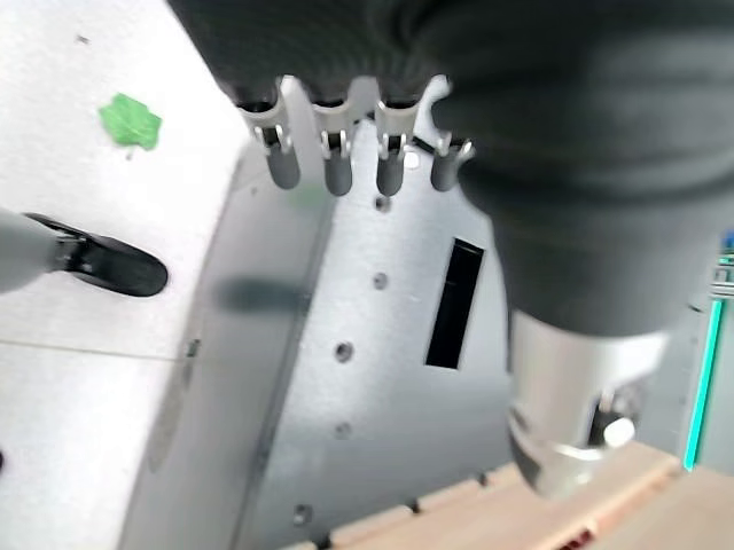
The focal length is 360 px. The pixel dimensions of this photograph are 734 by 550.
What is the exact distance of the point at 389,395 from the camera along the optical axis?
217mm

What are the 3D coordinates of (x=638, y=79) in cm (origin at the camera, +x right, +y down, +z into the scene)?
(3.1, -2.5, 4.2)

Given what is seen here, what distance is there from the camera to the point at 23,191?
18.73 inches

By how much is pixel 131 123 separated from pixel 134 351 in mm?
337

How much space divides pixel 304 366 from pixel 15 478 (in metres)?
0.574

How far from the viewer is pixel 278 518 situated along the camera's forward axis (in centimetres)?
18.4

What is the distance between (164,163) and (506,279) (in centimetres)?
63.7

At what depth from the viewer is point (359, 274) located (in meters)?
0.201

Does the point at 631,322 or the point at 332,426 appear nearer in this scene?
the point at 631,322

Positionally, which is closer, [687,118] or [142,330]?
[687,118]

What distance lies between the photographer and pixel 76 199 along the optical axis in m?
0.506

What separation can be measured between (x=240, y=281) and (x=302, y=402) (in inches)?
7.67

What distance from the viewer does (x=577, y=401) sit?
2.76 inches

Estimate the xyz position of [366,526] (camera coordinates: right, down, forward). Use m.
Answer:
(-0.005, 0.134, 0.208)

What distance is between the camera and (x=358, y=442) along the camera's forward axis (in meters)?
0.208

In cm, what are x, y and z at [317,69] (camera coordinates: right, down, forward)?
(-1.2, -4.7, 7.5)

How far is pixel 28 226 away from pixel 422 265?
1.246 feet

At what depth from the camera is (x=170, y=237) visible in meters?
0.569

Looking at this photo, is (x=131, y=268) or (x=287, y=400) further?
(x=131, y=268)

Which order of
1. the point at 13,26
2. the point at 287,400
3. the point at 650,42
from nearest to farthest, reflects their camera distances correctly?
the point at 650,42 → the point at 287,400 → the point at 13,26

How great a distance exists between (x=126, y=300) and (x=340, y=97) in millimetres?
553

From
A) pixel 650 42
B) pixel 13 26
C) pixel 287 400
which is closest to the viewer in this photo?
pixel 650 42

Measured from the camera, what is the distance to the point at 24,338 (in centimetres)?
48.0
